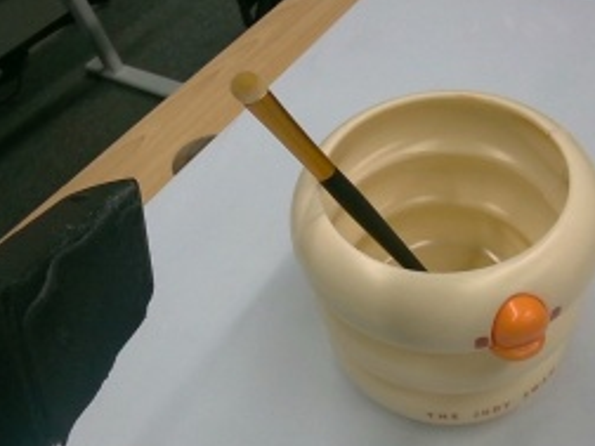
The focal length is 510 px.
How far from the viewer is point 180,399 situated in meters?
0.24

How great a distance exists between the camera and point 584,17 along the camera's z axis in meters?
0.36

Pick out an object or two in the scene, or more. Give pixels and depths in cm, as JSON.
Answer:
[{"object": "cup", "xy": [454, 256], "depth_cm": 25.0}]

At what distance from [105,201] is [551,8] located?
15.71 inches

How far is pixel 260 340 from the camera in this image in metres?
0.25

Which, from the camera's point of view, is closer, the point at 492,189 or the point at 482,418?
the point at 482,418

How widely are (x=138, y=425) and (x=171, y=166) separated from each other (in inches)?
7.80

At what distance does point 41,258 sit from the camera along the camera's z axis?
0.233ft

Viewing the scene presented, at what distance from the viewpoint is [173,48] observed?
176.1cm

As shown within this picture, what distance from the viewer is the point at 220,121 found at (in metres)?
0.41

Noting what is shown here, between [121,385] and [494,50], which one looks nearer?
[121,385]

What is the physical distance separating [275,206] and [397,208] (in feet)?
0.32

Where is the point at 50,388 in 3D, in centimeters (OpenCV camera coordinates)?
(-3.3, 2.2, 7.0)

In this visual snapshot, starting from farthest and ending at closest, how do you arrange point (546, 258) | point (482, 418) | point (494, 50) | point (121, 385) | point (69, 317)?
point (494, 50), point (121, 385), point (482, 418), point (546, 258), point (69, 317)

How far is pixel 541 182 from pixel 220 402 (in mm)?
168

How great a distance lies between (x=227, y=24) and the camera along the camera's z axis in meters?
1.80

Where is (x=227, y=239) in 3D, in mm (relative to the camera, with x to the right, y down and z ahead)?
(-39, 10, 301)

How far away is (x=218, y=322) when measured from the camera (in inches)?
10.48
